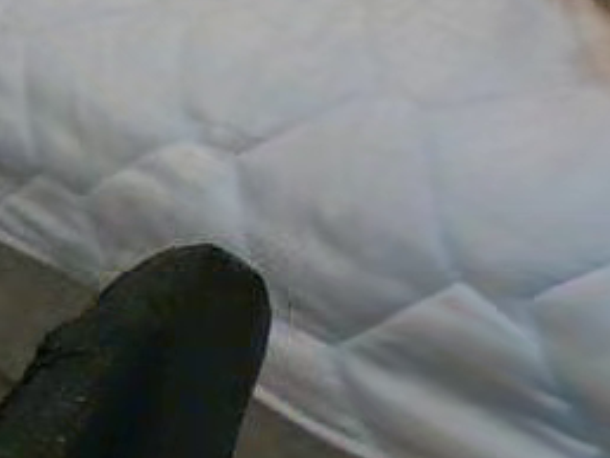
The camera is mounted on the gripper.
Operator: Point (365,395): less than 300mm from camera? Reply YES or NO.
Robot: NO
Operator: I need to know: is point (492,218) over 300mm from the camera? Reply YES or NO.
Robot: YES
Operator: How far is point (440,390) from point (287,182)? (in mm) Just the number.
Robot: 127
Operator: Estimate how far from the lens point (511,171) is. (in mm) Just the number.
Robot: 399
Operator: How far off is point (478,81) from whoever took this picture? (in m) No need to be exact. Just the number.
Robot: 0.45
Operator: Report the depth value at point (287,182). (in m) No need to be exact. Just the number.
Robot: 0.46
